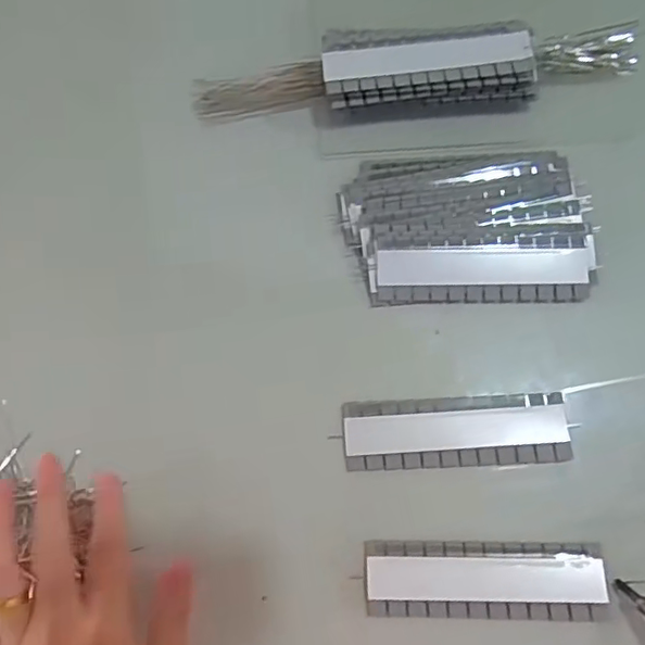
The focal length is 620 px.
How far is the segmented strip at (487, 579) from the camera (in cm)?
33.8
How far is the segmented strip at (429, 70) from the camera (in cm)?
40.6
